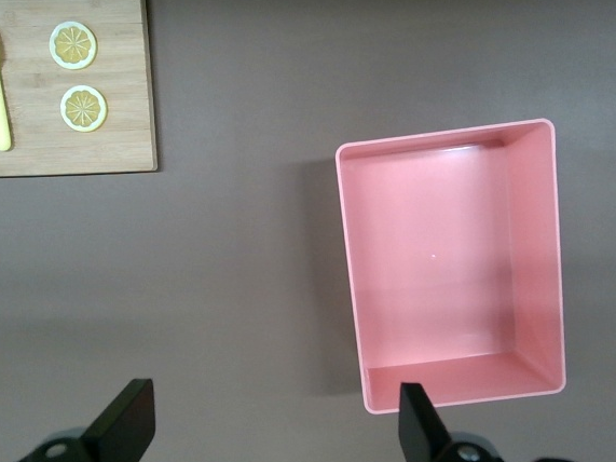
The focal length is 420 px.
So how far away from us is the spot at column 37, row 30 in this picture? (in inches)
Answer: 21 in
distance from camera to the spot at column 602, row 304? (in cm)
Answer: 58 cm
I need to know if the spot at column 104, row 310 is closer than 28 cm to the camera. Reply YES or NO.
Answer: NO
